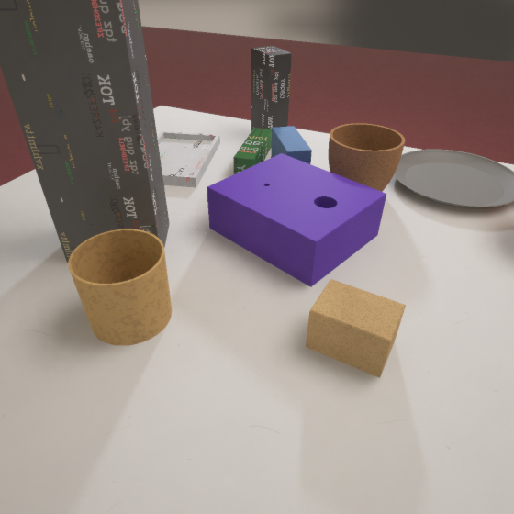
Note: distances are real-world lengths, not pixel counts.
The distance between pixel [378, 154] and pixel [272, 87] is 225 millimetres.
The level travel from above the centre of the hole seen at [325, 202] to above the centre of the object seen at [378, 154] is 134 millimetres.
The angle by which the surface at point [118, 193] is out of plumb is 0 degrees.
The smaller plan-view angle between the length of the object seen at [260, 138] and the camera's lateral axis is 76 degrees.
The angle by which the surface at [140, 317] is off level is 88 degrees.
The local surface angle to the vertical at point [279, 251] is 0 degrees.
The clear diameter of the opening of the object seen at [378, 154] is 80 millimetres.
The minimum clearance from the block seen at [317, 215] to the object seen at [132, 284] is 101 millimetres.
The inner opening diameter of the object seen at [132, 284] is 67 millimetres.
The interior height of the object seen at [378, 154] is 70 millimetres.
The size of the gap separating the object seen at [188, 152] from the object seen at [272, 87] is 63 millimetres.
